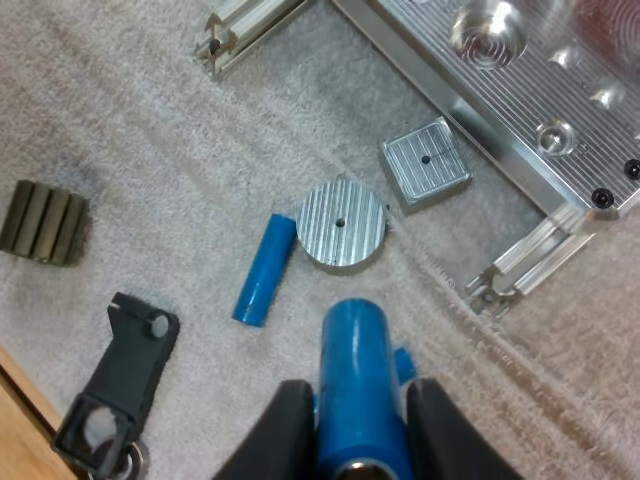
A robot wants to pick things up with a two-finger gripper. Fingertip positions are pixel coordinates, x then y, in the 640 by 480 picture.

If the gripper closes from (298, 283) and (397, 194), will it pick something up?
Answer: No

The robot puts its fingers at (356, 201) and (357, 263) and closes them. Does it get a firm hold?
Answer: No

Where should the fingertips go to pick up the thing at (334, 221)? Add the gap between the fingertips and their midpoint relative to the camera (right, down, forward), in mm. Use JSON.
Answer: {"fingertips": [[345, 172], [346, 297]], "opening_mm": 75, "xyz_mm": [11, -10, 352]}

